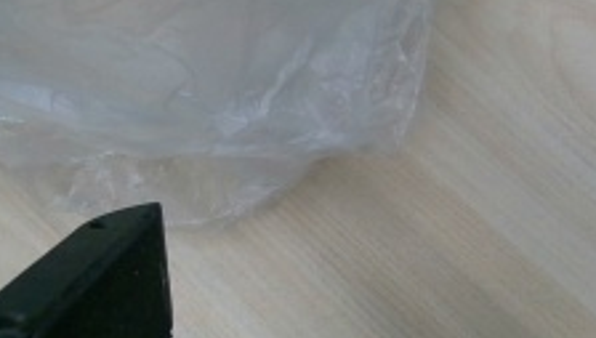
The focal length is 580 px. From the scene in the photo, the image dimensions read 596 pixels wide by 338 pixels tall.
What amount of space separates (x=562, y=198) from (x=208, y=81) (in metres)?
0.130

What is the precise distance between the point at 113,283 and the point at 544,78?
160mm

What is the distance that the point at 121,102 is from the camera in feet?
0.725

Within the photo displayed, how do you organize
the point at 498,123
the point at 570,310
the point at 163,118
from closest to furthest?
the point at 570,310 < the point at 498,123 < the point at 163,118

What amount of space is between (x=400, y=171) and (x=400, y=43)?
0.155ft

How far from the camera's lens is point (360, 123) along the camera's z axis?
19.9cm

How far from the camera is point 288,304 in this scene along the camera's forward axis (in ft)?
0.621

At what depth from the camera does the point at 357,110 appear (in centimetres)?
20.1

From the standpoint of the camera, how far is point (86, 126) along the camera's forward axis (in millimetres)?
215

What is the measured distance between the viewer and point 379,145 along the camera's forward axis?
0.644 ft

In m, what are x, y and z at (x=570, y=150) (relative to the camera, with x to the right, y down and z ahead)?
(0.089, -0.006, 0.180)

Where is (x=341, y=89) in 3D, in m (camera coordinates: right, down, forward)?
(0.016, -0.028, 0.204)

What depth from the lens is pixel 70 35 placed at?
23.6cm

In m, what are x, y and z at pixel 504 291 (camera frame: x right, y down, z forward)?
(0.064, 0.038, 0.173)

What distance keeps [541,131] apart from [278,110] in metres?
0.090

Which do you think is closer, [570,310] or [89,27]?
[570,310]

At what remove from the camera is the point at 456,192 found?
0.609ft

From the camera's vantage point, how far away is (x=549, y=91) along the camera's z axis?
0.615ft

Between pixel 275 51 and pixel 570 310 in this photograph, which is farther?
pixel 275 51

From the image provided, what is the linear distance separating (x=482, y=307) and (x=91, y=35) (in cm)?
17.6

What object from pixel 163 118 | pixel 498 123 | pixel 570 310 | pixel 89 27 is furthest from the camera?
pixel 89 27

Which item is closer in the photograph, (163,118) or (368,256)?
(368,256)
